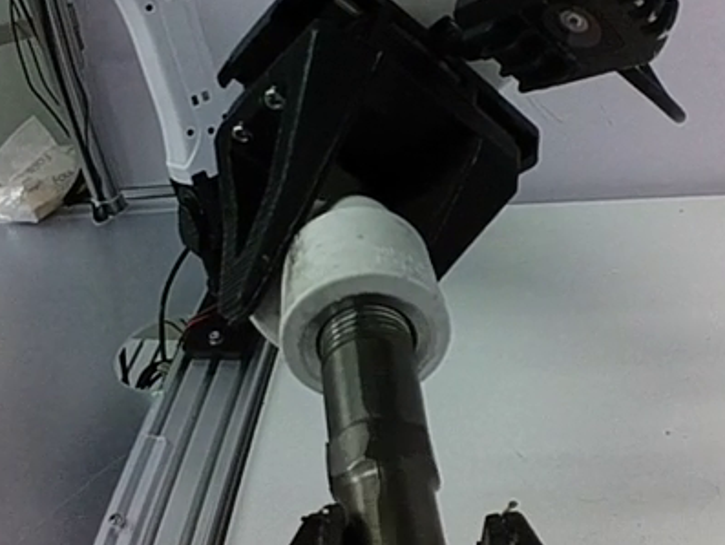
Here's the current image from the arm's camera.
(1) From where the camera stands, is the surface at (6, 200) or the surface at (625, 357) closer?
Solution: the surface at (625, 357)
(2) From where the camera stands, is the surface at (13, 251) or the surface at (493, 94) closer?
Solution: the surface at (493, 94)
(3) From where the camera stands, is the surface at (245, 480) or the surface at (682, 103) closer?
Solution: the surface at (245, 480)
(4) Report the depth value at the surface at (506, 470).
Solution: about 44.5 cm
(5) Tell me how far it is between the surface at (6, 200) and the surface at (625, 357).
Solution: about 81.7 cm
